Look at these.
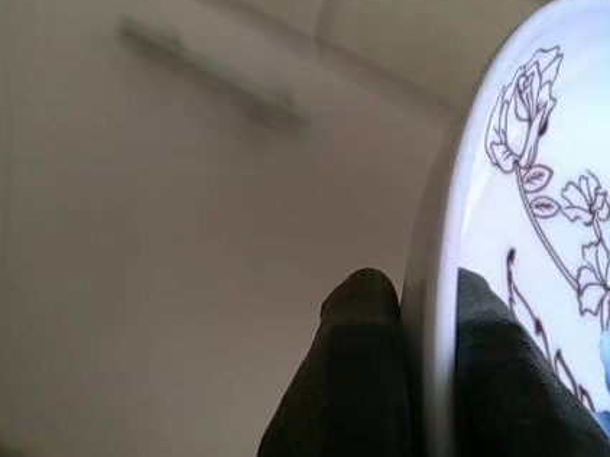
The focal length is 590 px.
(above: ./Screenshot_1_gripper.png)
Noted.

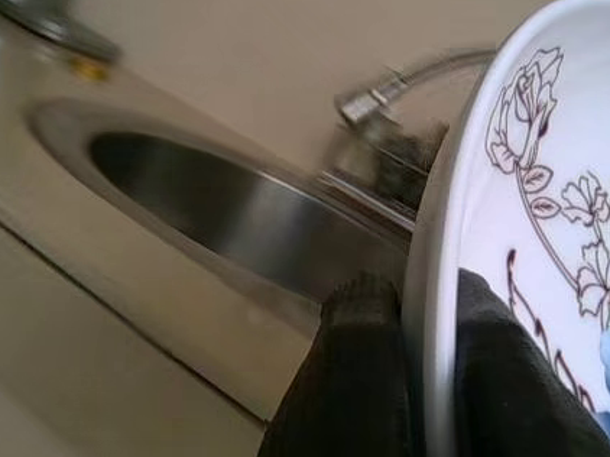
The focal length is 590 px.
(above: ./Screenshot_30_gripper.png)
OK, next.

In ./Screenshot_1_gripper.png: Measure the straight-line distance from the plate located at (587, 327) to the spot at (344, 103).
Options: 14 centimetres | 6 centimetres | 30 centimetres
30 centimetres
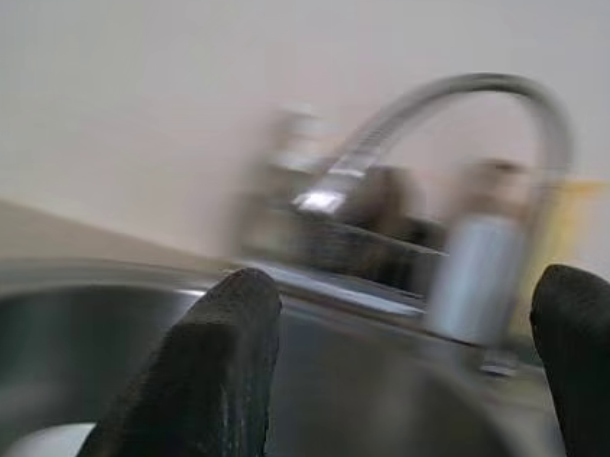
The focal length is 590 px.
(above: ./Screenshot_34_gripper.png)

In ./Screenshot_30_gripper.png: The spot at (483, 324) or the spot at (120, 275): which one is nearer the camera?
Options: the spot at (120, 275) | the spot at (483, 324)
the spot at (483, 324)
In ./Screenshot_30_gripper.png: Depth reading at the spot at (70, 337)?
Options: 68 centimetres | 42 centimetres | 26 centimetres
26 centimetres
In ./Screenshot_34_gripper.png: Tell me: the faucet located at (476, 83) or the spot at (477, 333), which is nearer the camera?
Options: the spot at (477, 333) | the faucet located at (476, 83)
the faucet located at (476, 83)
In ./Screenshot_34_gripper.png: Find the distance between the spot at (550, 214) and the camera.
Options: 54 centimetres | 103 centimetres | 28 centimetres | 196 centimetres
54 centimetres
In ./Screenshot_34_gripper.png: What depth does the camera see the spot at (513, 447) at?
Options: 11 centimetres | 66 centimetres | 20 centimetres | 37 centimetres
37 centimetres
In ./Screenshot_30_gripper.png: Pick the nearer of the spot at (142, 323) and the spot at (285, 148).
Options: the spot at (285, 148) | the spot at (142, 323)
the spot at (142, 323)
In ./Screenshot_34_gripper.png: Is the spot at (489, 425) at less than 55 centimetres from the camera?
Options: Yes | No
Yes
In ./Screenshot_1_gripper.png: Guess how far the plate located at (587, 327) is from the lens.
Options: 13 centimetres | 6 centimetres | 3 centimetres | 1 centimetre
13 centimetres
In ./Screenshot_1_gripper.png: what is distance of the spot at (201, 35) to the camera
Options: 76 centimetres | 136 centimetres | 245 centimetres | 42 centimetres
42 centimetres
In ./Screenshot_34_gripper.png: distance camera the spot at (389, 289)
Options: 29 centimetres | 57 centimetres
57 centimetres
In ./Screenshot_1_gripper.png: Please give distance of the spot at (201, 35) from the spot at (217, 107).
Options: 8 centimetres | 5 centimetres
5 centimetres
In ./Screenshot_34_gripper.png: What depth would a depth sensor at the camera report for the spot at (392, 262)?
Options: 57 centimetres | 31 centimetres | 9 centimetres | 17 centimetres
57 centimetres
